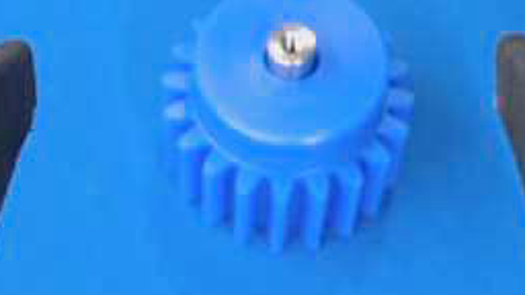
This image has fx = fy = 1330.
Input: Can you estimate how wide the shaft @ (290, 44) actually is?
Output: 1.3 cm
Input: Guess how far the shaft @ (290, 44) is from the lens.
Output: 33.1 cm
